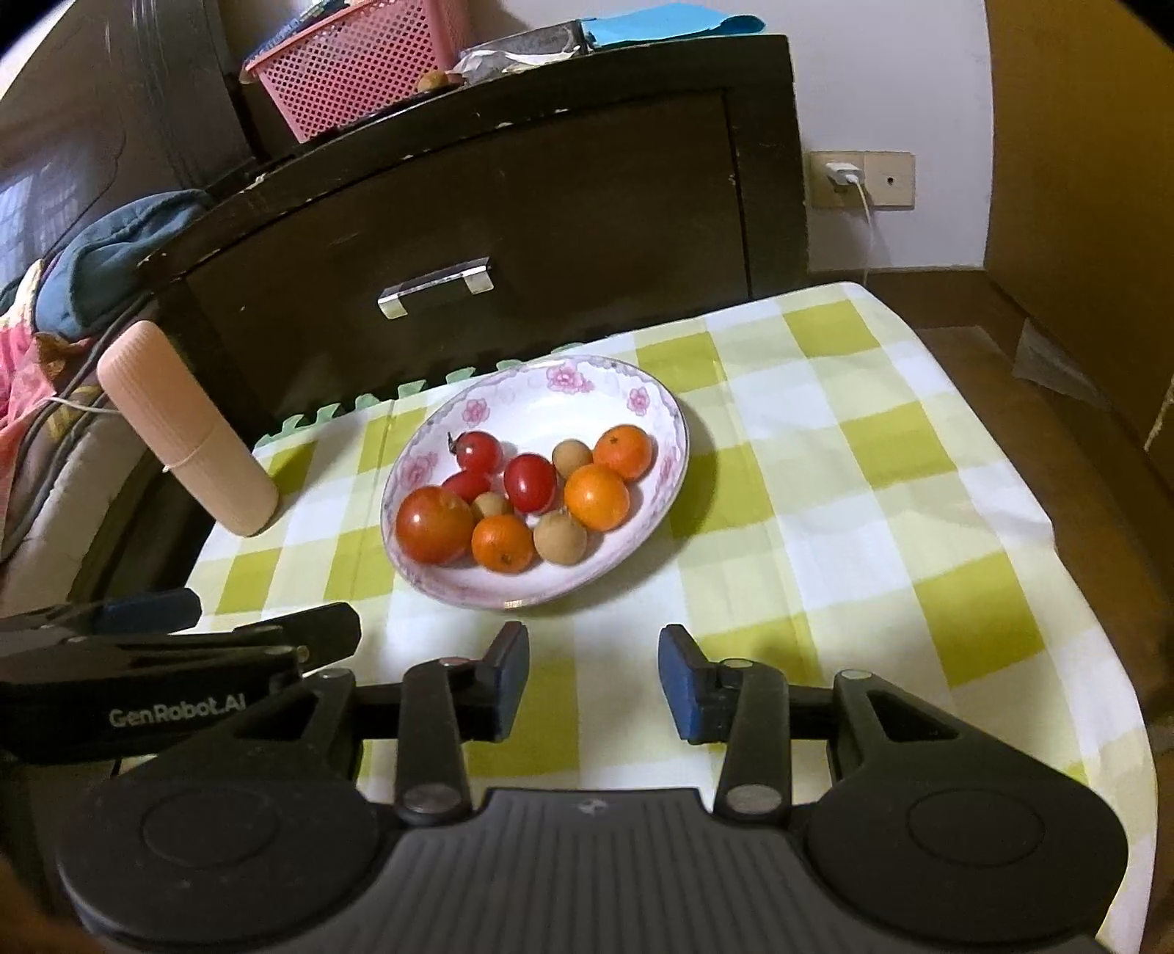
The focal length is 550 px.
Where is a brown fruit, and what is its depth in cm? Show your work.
Pixel: (560, 538)
Opposite edges: (534, 530), (587, 543)
Apparent span = sqrt((587 - 534)**2 + (543 - 530)**2) = 55 px
Physical span ~ 2.7 cm
Depth = focal length * physical span / apparent span = 550 * 2.7 / 55 = 27.0 cm
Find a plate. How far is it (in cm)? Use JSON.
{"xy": [544, 402], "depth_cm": 36.0}
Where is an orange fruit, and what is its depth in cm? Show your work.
Pixel: (596, 498)
Opposite edges: (569, 478), (626, 516)
Apparent span = sqrt((626 - 569)**2 + (516 - 478)**2) = 69 px
Physical span ~ 3.5 cm
Depth = focal length * physical span / apparent span = 550 * 3.5 / 69 = 27.9 cm
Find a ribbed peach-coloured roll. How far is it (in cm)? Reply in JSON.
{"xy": [148, 382], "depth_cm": 26.1}
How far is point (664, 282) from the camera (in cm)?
37.6
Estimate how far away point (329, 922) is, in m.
0.035
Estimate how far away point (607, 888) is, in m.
0.043
